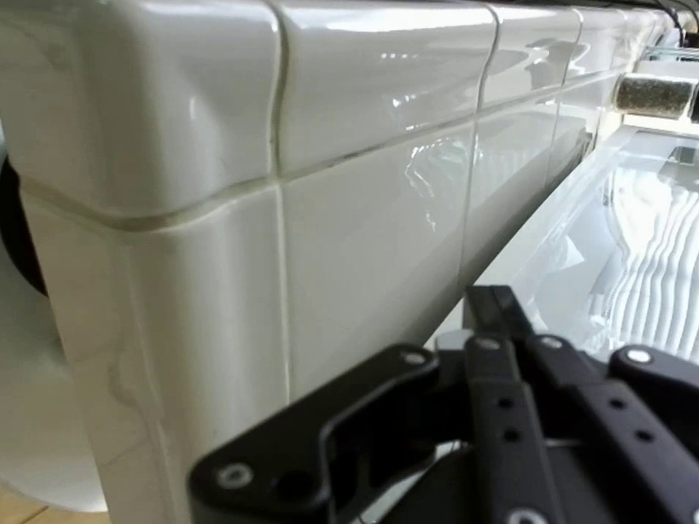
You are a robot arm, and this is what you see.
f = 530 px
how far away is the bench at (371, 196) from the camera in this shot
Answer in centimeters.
approximately 22.5 centimeters
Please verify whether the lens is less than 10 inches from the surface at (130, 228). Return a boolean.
true
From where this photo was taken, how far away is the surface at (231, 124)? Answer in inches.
approximately 6.0 inches
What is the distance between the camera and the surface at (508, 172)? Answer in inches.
approximately 13.9 inches
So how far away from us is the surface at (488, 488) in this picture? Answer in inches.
approximately 2.9 inches
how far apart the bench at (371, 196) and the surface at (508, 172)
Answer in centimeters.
approximately 16.4 centimeters
